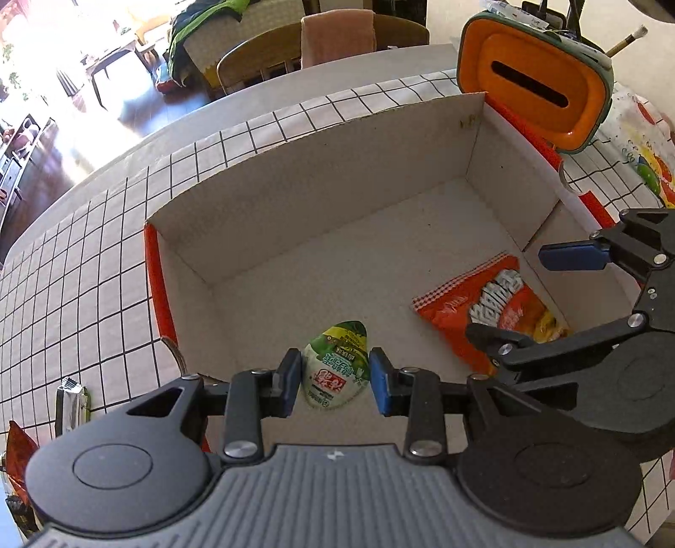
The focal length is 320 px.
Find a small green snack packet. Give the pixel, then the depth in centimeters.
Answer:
[336, 371], 13.5 centimeters

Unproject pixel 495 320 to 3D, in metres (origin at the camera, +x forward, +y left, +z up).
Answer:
(0.196, -0.111, -0.027)

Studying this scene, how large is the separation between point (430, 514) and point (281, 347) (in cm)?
20.2

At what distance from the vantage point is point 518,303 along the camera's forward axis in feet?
0.648

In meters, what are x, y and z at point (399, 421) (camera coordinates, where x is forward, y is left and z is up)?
(0.204, -0.046, -0.099)

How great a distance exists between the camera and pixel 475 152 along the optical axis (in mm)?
246

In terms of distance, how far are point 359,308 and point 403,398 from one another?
14.8 cm

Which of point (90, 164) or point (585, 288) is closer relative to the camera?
point (585, 288)

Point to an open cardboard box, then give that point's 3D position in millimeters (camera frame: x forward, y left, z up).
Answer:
[321, 198], at (234, 10, 62)

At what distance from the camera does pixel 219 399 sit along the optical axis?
90mm

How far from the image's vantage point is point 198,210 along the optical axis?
0.628 ft

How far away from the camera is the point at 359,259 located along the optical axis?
0.259 m

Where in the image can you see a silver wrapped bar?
(74,405)

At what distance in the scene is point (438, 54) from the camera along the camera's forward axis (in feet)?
1.374

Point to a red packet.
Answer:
(17,455)

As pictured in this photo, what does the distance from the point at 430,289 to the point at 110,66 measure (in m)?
3.898

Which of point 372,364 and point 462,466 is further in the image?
point 372,364

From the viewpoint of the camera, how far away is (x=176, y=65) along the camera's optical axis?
1242mm

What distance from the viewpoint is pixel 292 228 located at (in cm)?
24.7

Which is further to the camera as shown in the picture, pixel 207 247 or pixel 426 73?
pixel 426 73

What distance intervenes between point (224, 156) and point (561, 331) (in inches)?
15.07
